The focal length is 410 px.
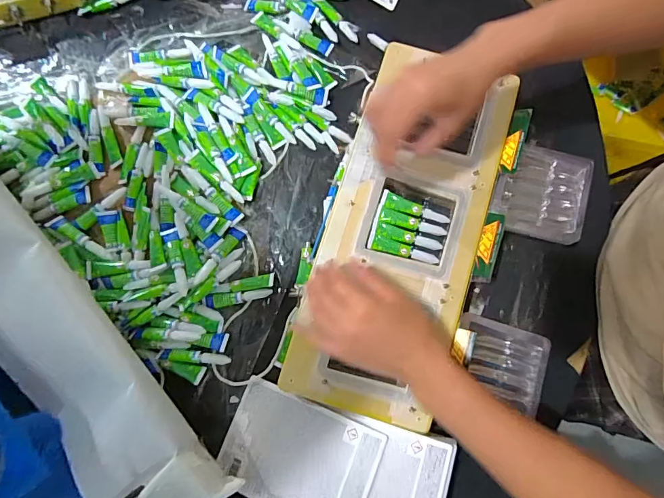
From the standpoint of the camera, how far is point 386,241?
45.5 centimetres

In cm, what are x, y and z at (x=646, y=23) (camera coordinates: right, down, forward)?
(26.5, -19.1, 31.5)

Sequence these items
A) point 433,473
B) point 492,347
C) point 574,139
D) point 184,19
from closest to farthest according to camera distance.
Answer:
point 433,473 → point 492,347 → point 574,139 → point 184,19

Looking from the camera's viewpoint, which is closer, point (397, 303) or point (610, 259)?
point (397, 303)

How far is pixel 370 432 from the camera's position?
42.3 centimetres

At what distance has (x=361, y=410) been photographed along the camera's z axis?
0.427 meters

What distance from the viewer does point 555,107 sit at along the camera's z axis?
19.48 inches

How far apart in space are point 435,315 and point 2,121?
0.566m

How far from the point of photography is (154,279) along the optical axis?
48.3cm

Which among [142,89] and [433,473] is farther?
[142,89]

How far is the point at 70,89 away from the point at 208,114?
185 millimetres

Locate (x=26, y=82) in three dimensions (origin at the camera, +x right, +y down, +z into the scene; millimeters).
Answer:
(-383, -211, 560)

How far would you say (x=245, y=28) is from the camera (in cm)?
54.7

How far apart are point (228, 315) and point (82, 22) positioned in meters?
0.438

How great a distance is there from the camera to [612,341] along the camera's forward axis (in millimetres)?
407

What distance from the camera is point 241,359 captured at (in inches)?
19.02

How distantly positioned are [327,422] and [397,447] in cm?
7.8

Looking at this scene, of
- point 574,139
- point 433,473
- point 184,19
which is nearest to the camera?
point 433,473

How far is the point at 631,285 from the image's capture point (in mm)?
389

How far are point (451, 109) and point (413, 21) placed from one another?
0.275 meters

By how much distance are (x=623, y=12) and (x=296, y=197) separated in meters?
0.371

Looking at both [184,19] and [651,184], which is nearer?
[651,184]

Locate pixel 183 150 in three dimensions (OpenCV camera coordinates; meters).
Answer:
(-0.173, -0.116, 0.500)
